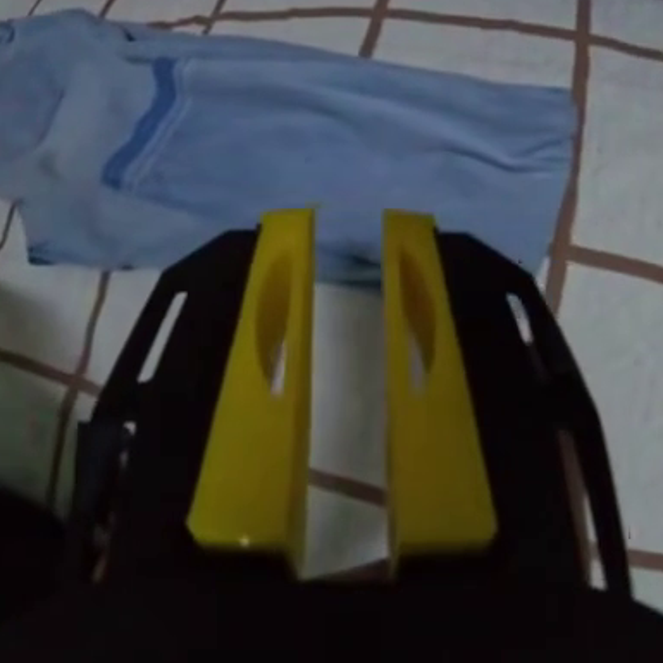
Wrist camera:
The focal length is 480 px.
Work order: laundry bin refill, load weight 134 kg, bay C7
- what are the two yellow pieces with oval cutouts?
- gripper fingers
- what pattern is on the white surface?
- brown grid lines
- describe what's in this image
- A black and yellow gripper points toward a light blue piece of fabric, possibly a garment, laid flat on a white surface with brown lines.
- distance from the spot seen at column 267, row 135 to pixel column 81, row 174?
- 0.234 m
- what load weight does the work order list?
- 134 kg
